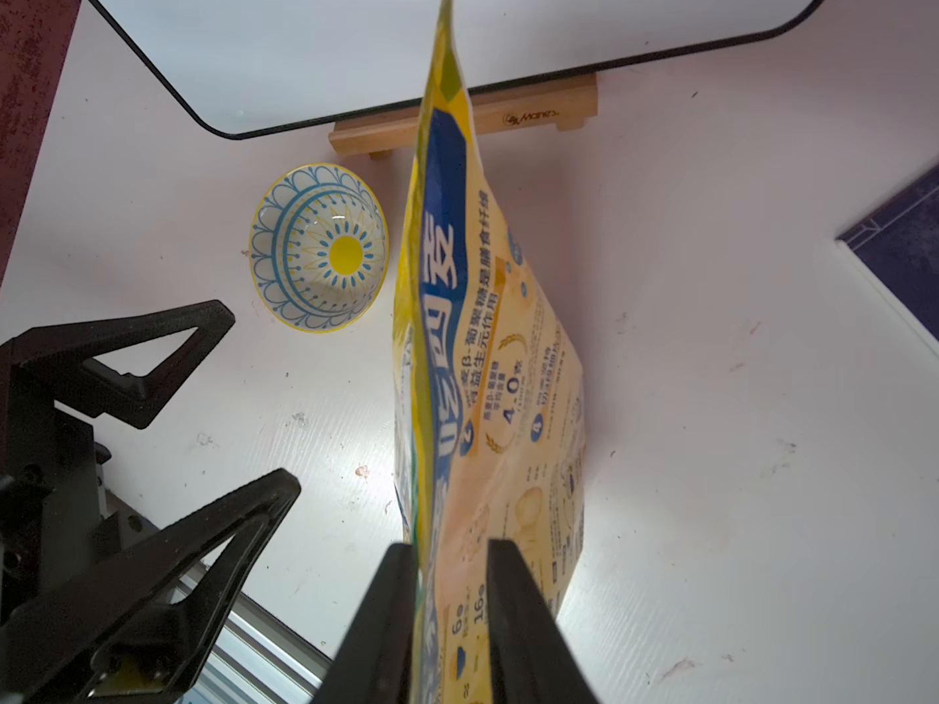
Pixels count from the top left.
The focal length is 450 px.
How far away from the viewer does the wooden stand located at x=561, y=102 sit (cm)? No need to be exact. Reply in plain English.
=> That's 29 cm.
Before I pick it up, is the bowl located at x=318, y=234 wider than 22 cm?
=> no
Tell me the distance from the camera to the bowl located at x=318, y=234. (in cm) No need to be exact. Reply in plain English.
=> I'd say 39 cm.
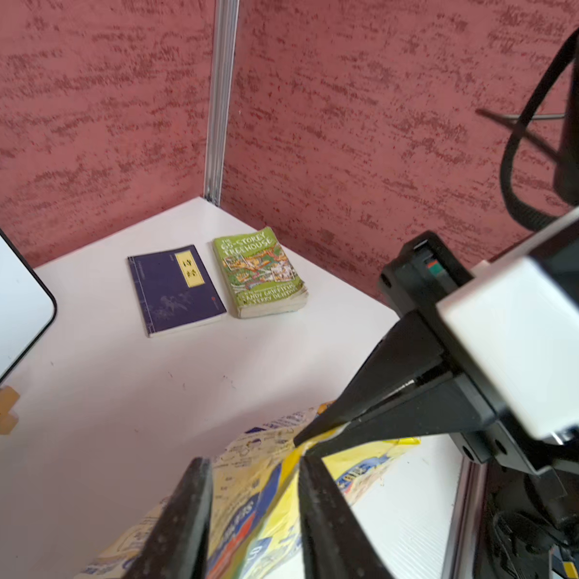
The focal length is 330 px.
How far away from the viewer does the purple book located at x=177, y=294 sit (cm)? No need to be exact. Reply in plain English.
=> That's 57 cm.
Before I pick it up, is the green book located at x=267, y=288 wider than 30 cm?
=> no
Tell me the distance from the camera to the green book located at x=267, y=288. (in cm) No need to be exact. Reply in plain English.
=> I'd say 59 cm.
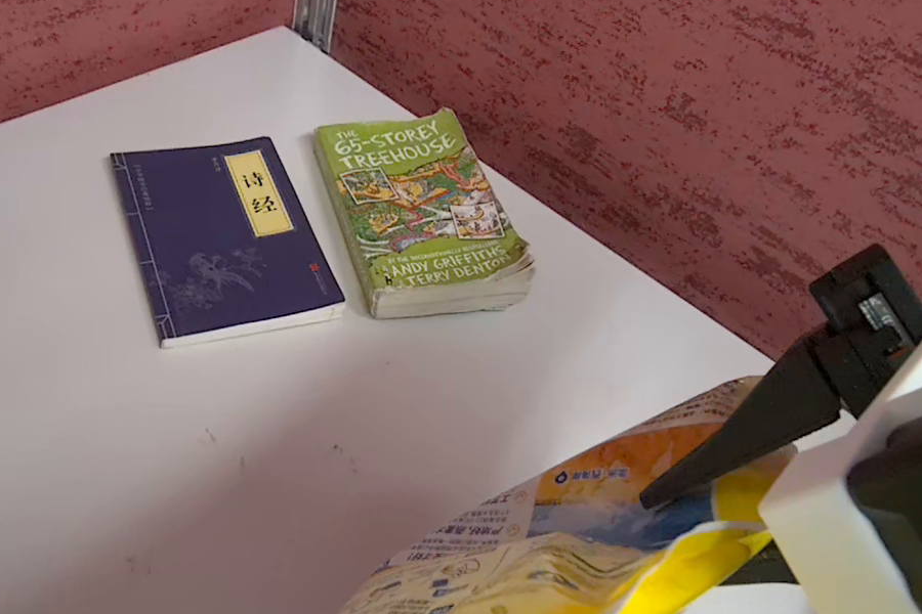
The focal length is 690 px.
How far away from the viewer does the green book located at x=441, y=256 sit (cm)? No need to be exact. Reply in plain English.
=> That's 53 cm.
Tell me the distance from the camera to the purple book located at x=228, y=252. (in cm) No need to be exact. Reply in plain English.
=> I'd say 51 cm.
